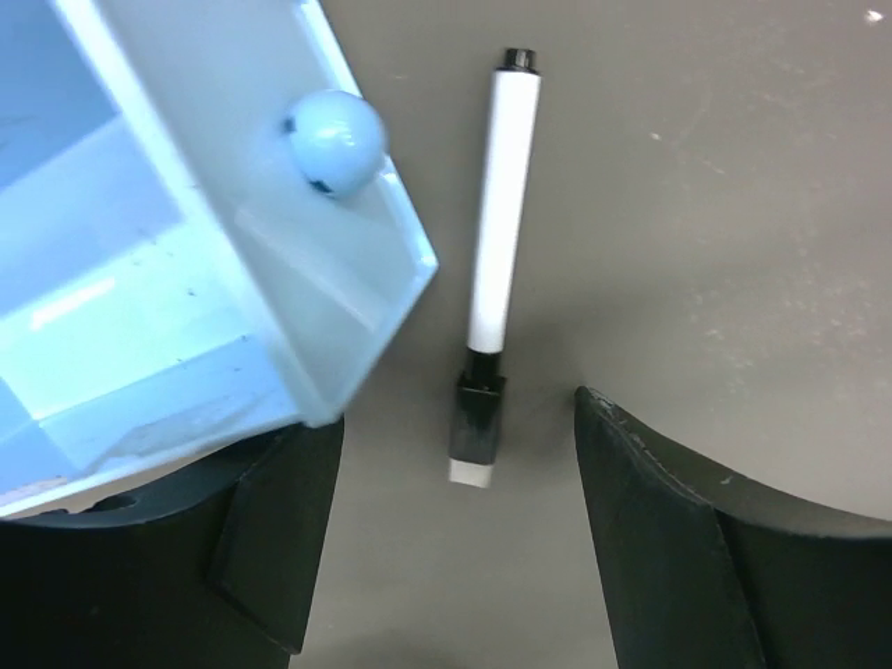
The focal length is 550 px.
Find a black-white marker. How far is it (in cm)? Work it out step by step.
Location: (475, 425)
Edge pixels: (469, 484), (520, 49)
Size in pixels = √((520 − 469)² + (484 − 49)²) = 438 px
Real size ≈ 11.2 cm
Distance = focal length × real size / size in pixels = 550 × 11.2 / 438 = 14.1 cm
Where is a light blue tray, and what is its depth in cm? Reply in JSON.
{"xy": [197, 303], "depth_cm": 16.3}
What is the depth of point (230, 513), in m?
0.081
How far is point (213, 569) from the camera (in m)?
0.076
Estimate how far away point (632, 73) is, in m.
0.121
